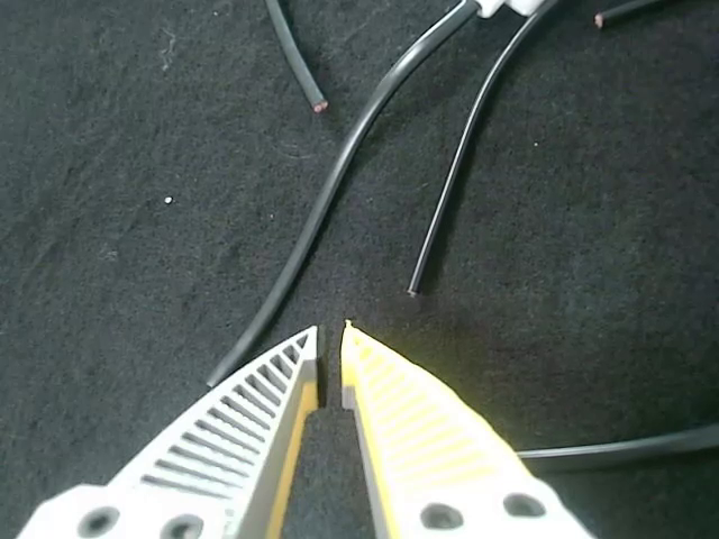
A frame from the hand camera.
[request] I want to know how far the cloth seen at (x=135, y=226) is from the camera. In centimetres, please.
[reply] 16.5 centimetres, roughly.
[request] camera to the surface at (x=470, y=49) distance pls
In centimetres, please.
[reply] I'd say 14.2 centimetres.
[request] Between the surface at (x=530, y=430) and the surface at (x=140, y=319), how much farther out is the latter (centimetres)?
[reply] 3.4 centimetres more distance.
[request] Quick one: depth of the surface at (x=262, y=396) (centimetres)?
[reply] Maybe 10.2 centimetres.
[request] How far off is the surface at (x=67, y=255) from whoever took this picture (centimetres)?
[reply] Maybe 17.1 centimetres.
[request] Length of the straight line joining the cloth seen at (x=135, y=226) and the surface at (x=140, y=319) (centimetres)?
[reply] Approximately 3.0 centimetres.
